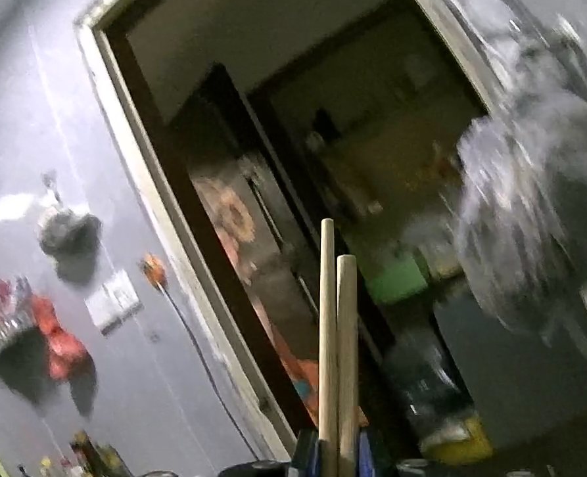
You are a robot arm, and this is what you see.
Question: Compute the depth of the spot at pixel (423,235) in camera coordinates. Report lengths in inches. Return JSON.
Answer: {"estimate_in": 81.3}

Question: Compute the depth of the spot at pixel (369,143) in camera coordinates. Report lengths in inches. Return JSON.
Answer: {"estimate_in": 84.5}

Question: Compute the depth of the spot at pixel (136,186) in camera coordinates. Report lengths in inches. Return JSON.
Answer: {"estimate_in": 43.0}

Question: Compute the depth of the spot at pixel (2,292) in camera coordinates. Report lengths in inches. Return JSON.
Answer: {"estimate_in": 47.8}

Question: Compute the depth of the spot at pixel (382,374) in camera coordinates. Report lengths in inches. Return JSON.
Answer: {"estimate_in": 66.5}

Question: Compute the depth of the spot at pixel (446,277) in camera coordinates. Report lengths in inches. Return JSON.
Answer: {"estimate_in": 77.7}

